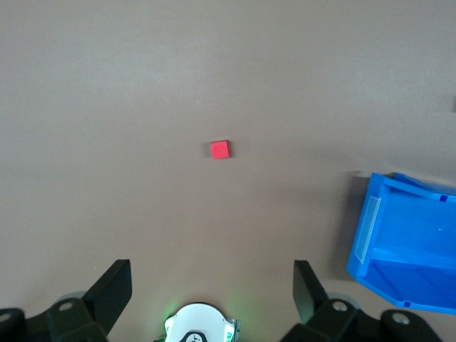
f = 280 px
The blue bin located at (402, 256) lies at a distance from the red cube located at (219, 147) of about 51 centimetres.
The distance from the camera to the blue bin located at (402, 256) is 66 centimetres.
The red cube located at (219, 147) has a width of 4 centimetres.
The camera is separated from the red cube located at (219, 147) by 60 centimetres.
